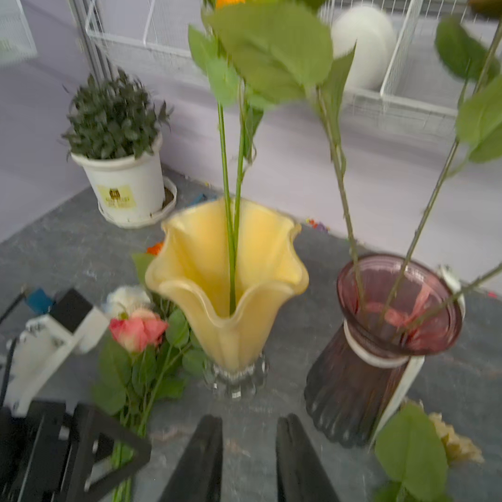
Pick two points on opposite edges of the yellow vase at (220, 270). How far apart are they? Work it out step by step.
Actual span ≈ 12.3 cm
Endpoints: (165, 233), (278, 309)
Span in the image = √((278 − 165)² + (309 − 233)²) = 136 px
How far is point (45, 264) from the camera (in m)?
0.578
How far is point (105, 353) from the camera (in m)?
0.407
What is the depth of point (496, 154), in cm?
25.9
